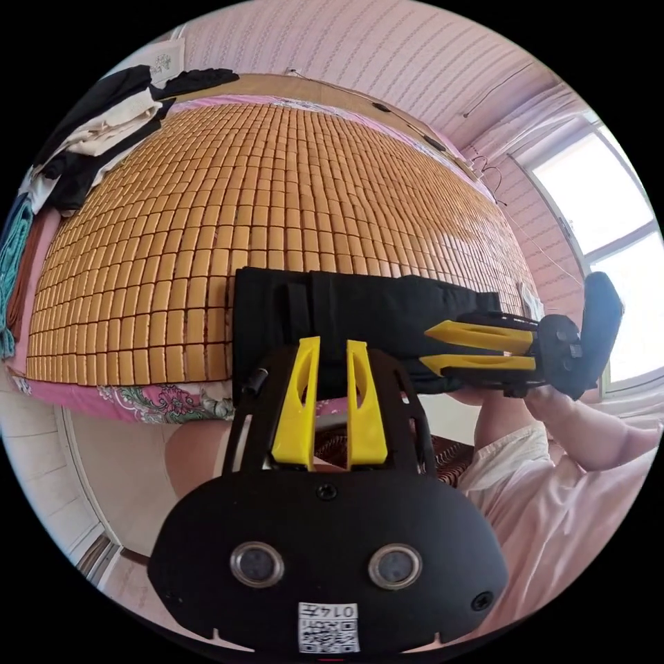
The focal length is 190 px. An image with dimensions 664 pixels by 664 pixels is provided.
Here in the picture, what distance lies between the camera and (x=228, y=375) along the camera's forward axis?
0.201m

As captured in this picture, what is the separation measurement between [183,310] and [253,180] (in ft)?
0.845

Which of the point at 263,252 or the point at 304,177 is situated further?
the point at 304,177

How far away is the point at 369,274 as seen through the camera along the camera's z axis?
297mm

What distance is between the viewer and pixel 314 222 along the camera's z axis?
0.281 m

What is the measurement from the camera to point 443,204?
48.1 centimetres

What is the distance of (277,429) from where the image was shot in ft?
0.224

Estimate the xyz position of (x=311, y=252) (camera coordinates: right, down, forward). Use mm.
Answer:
(-33, -127, 270)

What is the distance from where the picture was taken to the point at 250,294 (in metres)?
0.210

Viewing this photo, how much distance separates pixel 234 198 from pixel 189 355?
0.249 m

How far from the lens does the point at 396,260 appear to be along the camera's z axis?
330 mm

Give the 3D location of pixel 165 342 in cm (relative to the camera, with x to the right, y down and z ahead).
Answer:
(-19.7, 0.3, 17.7)

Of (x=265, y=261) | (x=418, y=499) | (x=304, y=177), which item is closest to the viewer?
(x=418, y=499)

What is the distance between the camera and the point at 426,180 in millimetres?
486

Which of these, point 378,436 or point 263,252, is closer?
point 378,436

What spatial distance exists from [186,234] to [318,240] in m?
0.200

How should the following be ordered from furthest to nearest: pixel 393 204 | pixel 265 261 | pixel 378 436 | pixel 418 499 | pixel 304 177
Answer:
pixel 393 204
pixel 304 177
pixel 265 261
pixel 378 436
pixel 418 499

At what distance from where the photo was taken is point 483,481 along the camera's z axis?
0.241 m

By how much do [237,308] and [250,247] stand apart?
0.100 m

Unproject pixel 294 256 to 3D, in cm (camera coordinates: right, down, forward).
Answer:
(-5.6, -11.7, 25.9)

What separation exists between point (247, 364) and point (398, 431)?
0.176 meters

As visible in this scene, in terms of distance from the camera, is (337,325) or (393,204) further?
(393,204)

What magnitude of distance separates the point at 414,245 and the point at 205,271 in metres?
0.383
